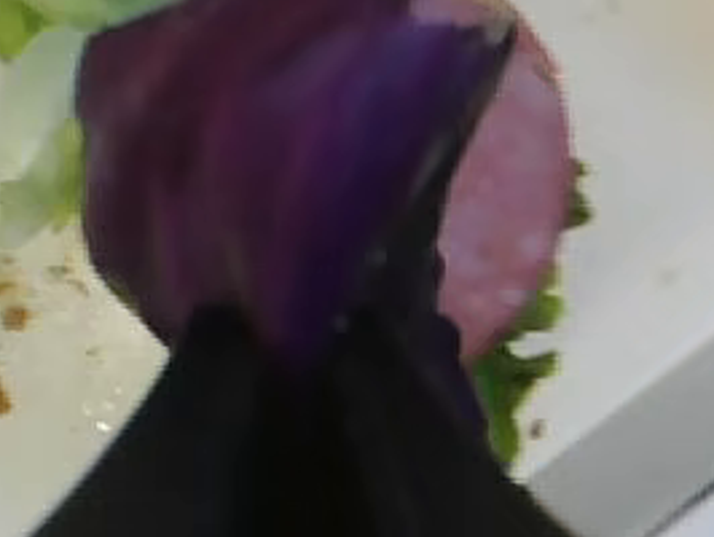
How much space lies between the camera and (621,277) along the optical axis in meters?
0.27

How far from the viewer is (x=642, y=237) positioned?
0.27 m

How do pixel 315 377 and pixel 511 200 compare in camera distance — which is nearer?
pixel 315 377

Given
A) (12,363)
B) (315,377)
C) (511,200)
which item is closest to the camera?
(315,377)

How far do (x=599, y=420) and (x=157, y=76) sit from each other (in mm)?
169

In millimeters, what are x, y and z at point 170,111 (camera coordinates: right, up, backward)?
(-18, 15, -125)

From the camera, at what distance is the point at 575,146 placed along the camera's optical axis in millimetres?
257

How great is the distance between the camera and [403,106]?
0.11 m

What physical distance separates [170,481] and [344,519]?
1.4 centimetres

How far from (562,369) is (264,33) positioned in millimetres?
165

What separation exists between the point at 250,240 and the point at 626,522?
0.545ft

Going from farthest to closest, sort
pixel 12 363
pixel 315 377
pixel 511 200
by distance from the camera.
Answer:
pixel 12 363
pixel 511 200
pixel 315 377

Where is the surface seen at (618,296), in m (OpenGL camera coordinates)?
(0.052, -0.005, -0.268)

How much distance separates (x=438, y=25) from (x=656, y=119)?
0.15m

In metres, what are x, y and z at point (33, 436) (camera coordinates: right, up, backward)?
(-0.062, -0.032, -0.254)

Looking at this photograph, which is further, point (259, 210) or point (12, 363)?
point (12, 363)

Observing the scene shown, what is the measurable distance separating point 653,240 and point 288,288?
6.67 inches

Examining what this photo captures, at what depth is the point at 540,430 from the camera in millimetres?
274

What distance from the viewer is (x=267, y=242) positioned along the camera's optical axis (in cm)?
11.1

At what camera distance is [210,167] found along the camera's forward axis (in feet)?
0.39

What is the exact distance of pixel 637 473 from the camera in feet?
0.87

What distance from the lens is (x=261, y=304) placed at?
0.11m

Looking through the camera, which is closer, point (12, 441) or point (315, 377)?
point (315, 377)
